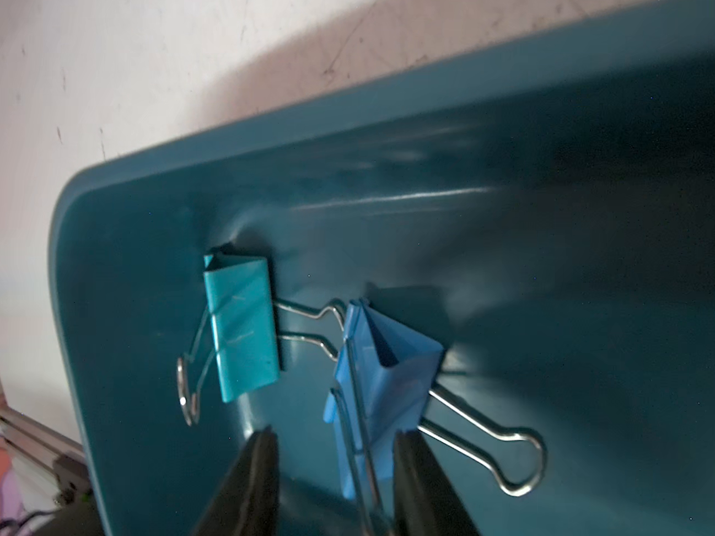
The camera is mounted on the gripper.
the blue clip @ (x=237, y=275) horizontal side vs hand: left
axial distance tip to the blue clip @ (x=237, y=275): 6.6 cm
